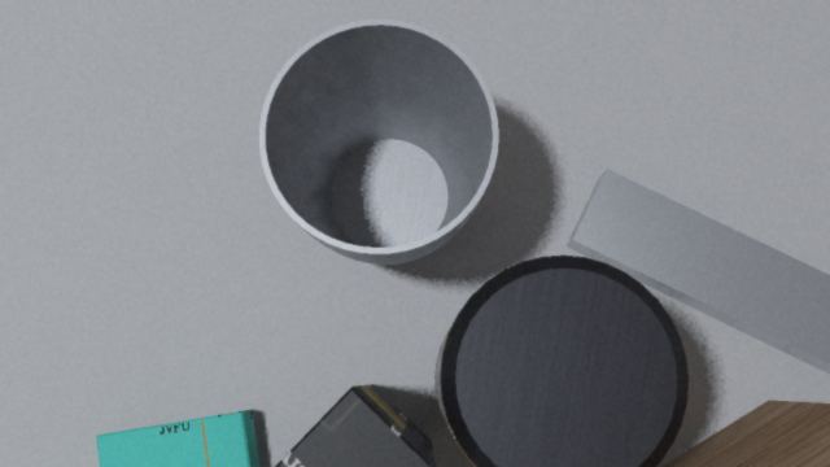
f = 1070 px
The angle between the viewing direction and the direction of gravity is 8 degrees.
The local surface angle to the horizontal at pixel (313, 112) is 85 degrees.
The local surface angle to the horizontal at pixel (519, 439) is 0 degrees.
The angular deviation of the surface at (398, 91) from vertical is 6 degrees.
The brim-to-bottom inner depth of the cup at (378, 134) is 10 centimetres.
